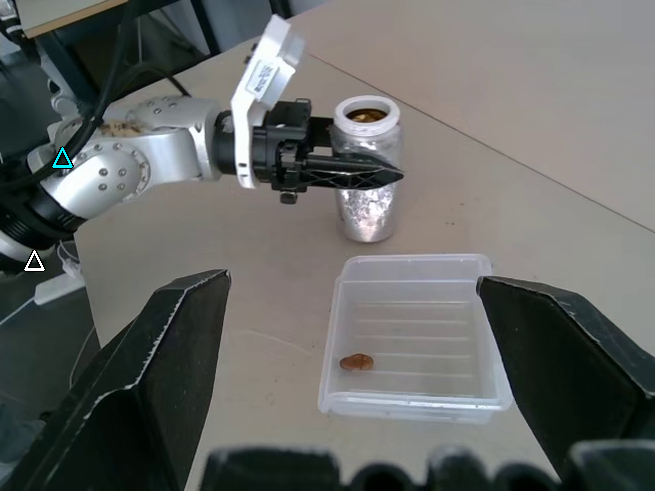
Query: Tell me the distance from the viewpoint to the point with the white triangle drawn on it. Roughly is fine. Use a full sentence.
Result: In this image, the depth of the point with the white triangle drawn on it is roughly 29 cm.
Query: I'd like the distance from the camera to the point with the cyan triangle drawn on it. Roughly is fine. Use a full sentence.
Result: Relative to the camera, the point with the cyan triangle drawn on it sits at a depth of 25 cm.
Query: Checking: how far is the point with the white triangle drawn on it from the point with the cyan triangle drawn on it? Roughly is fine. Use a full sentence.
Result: The point with the white triangle drawn on it and the point with the cyan triangle drawn on it sit about 9 cm from each other.
